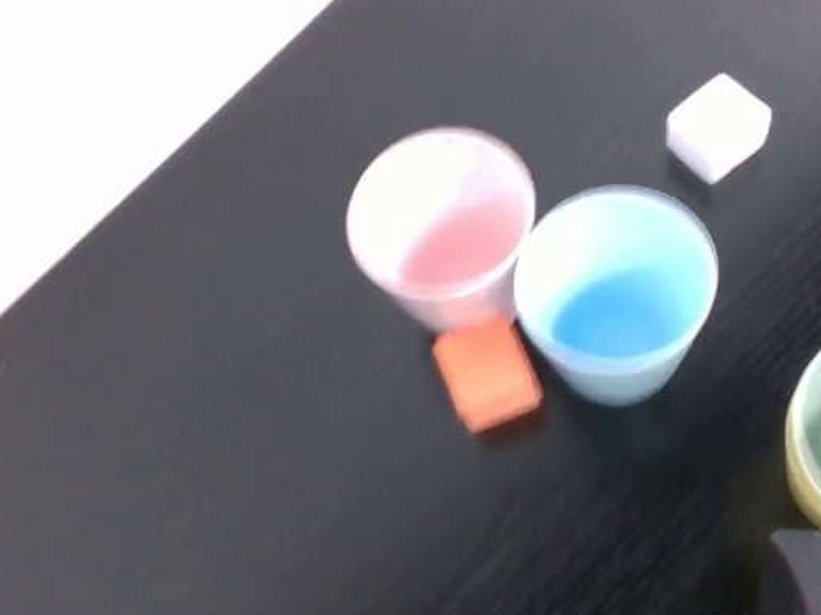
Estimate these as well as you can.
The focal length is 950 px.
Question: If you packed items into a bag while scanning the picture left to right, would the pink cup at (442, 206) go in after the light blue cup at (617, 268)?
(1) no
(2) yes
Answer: (1)

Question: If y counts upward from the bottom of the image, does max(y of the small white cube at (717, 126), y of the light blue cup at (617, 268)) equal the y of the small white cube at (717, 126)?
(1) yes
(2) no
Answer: (1)

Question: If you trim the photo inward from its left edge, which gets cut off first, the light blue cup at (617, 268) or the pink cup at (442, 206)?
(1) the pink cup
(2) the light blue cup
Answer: (1)

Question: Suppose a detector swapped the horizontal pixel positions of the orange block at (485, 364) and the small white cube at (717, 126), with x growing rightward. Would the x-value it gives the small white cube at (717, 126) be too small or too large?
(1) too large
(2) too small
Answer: (2)

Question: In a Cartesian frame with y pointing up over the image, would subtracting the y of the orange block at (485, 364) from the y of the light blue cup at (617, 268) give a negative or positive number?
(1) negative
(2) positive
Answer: (2)

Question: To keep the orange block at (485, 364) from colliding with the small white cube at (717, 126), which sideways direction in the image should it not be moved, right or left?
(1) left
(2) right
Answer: (2)

